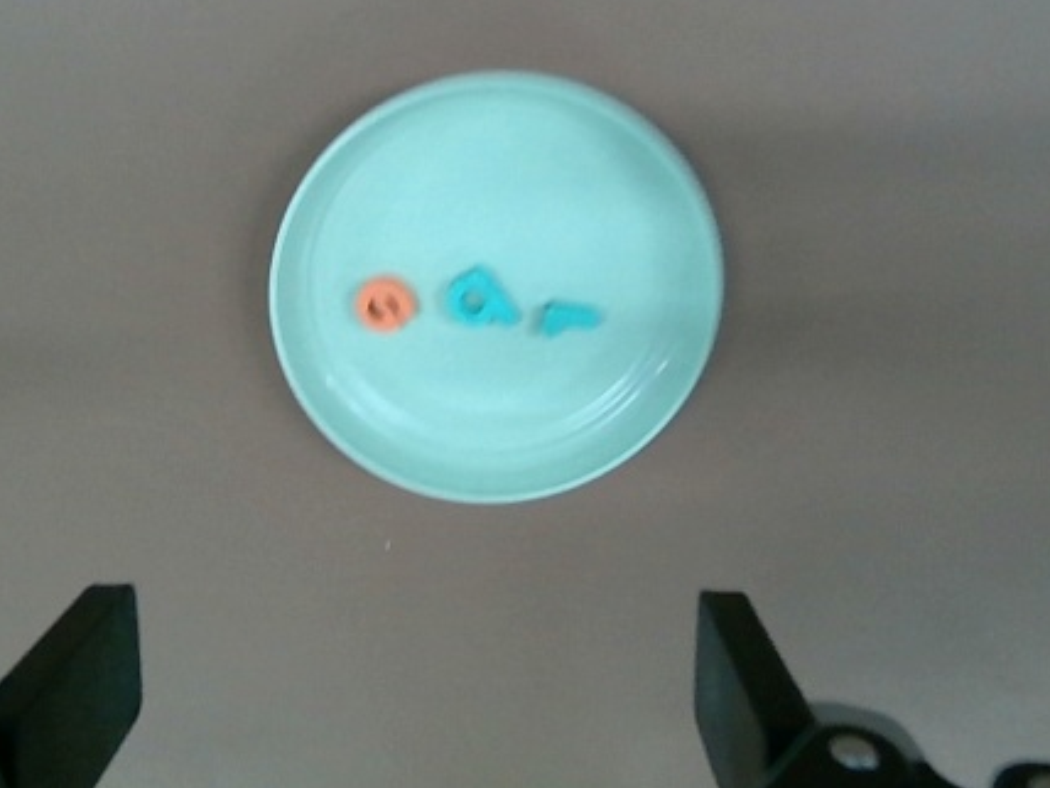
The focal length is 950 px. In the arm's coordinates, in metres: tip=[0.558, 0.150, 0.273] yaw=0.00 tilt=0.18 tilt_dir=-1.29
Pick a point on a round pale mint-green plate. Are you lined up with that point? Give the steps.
Round pale mint-green plate: pixel (528, 177)
Going straight down, the gripper lands at: (426, 224)
Error right in the picture: about 0.045 m
Error up in the picture: about 0.021 m
Picture right, in the arm's axes = (cos(yaw), sin(yaw)) = (cos(0.00), sin(0.00)) = (1.000, 0.000)
Picture up, in the arm's axes = (-sin(yaw), cos(yaw)) = (0.000, 1.000)
Move = error right * picture right + error up * picture up = 0.045 * (1.000, 0.000) + 0.021 * (0.000, 1.000) = (0.045, 0.021) m
Goal = tip + move = (0.558, 0.150) + (0.045, 0.021) = (0.603, 0.171) m
Length of the move = sqrt(0.045^2 + 0.021^2) = 0.050 m
Lined up (within 0.02 m)? 0.050 >= 0.02, so no
